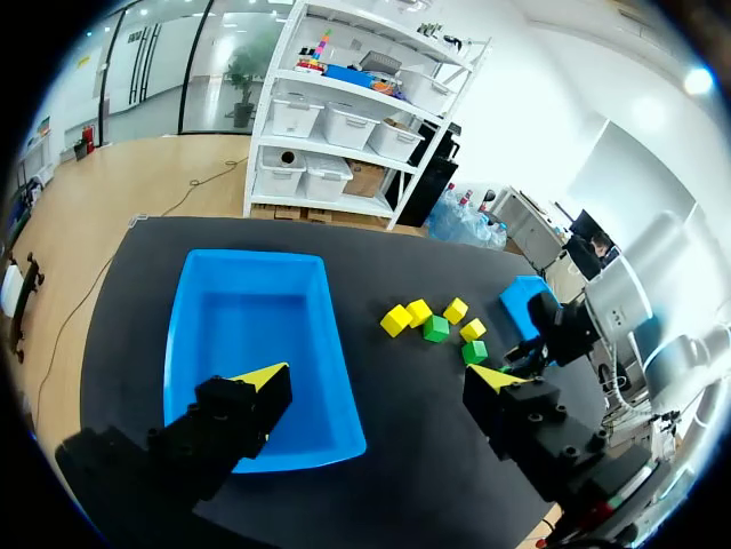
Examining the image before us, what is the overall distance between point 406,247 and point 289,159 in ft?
3.553

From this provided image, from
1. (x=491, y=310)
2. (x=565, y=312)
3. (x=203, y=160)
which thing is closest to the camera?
(x=565, y=312)

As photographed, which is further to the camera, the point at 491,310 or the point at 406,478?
the point at 491,310

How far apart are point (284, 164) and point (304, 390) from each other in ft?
4.367

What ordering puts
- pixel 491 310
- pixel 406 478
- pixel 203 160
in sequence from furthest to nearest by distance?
pixel 203 160 → pixel 491 310 → pixel 406 478

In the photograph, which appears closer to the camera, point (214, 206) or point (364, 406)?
point (364, 406)

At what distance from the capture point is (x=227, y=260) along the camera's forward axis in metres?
0.239

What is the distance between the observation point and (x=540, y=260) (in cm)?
237.4

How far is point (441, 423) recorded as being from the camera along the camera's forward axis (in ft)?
0.904

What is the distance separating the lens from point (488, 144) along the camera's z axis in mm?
1915

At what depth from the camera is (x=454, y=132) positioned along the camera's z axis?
1549mm

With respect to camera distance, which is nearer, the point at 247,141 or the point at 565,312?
the point at 565,312

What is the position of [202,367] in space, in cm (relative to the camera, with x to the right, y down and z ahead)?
(-19.3, 9.7, 20.2)

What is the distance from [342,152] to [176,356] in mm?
1388

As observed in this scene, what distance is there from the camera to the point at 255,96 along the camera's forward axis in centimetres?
177.1

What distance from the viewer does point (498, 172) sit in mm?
2189

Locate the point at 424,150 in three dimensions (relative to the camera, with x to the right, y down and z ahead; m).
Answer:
(0.338, -0.919, 1.514)

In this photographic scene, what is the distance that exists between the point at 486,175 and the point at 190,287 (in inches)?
104.12

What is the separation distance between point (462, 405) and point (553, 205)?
3.573 metres

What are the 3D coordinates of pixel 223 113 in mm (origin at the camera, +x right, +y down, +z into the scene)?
(-1760, -1902, 1839)

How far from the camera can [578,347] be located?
22.9 centimetres

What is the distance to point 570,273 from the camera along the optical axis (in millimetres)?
1335

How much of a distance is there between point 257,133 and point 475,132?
6.028 feet
